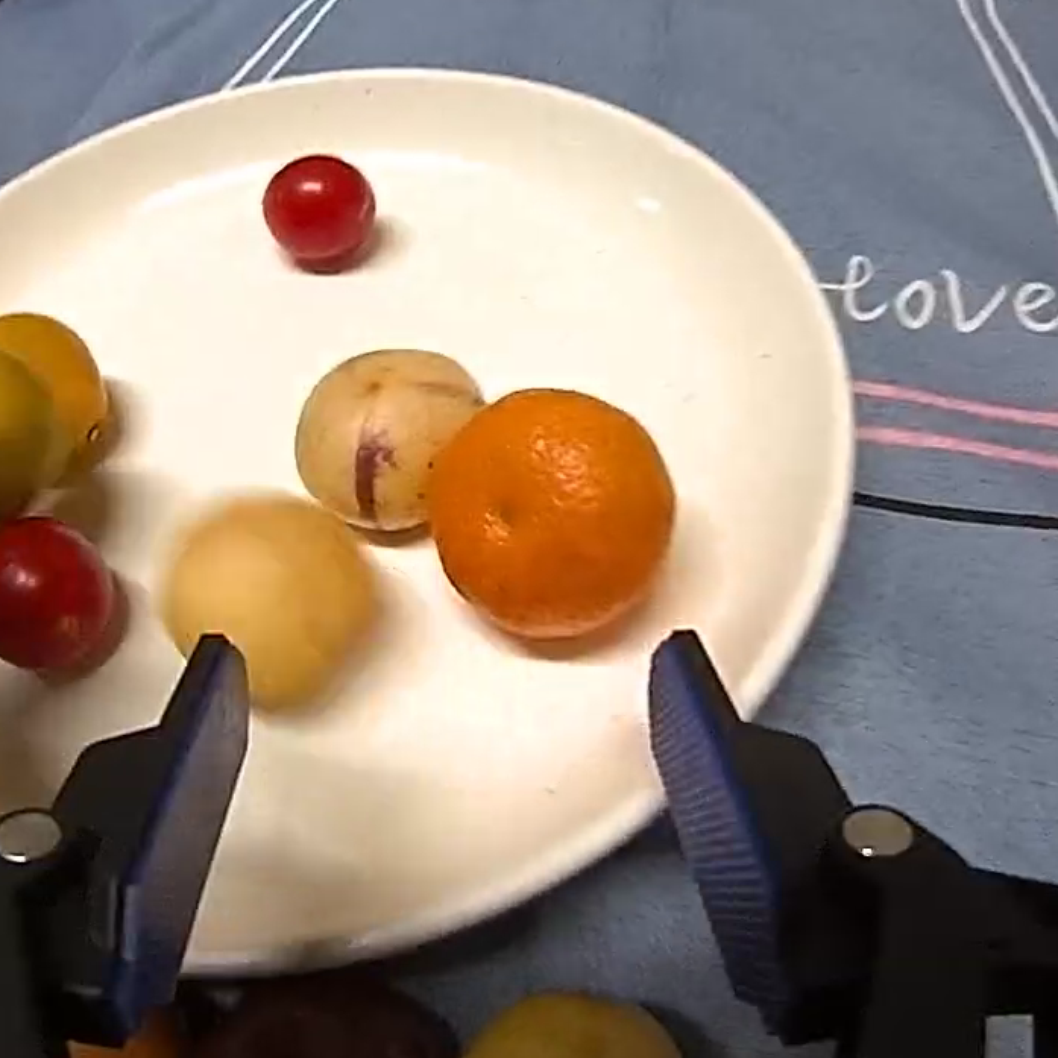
(1) To help someone find the mandarin at [554, 500], should I tell them to look left of the yellow fruit at [14, 418] in the image? Format: JSON
Solution: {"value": "no"}
(2) To get the yellow fruit at [14, 418] sliding away from the mandarin at [554, 500], which side of it do I hit, right or left, camera view? Format: JSON
Solution: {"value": "right"}
